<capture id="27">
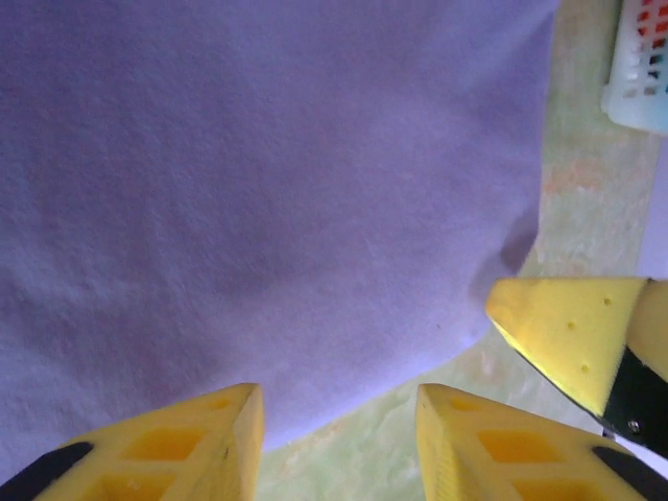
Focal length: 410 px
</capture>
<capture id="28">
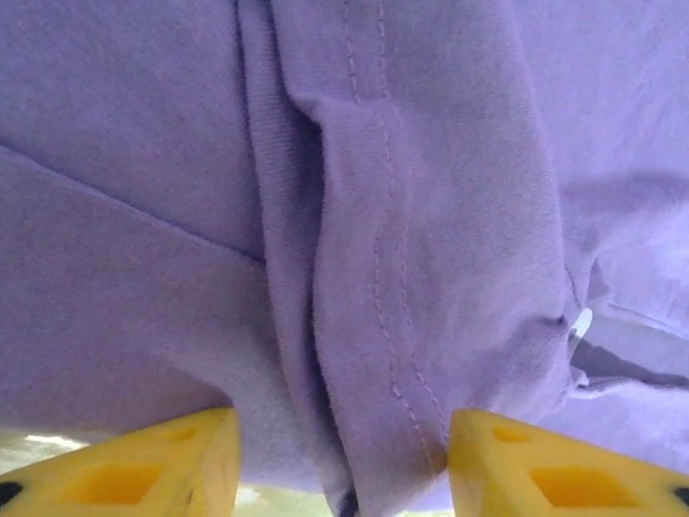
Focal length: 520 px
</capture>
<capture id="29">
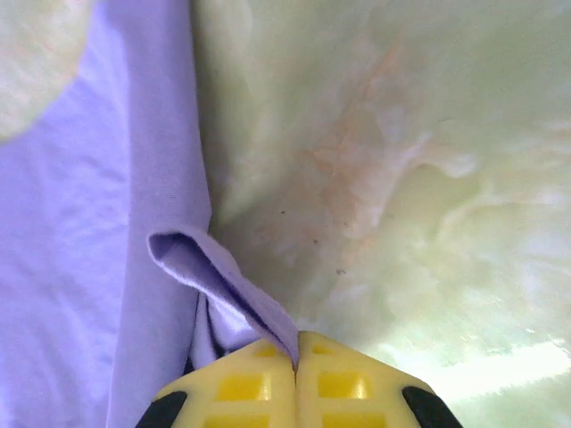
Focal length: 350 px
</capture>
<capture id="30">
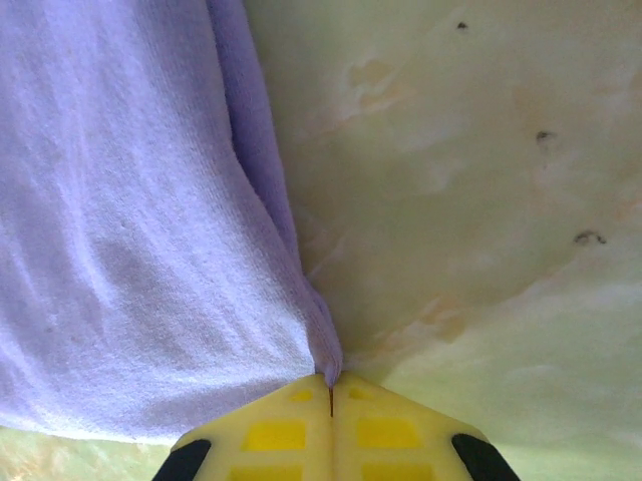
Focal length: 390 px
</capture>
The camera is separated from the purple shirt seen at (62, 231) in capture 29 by 24 cm.
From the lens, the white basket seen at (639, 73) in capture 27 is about 30 cm away.
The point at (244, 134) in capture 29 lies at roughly 18 cm from the camera.
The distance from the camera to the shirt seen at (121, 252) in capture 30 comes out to 10 cm.
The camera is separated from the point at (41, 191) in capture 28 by 8 cm.
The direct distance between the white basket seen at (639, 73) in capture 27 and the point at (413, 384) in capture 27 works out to 28 cm.
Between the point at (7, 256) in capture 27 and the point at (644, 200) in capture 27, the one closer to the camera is the point at (7, 256) in capture 27.
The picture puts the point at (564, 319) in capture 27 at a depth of 16 cm.
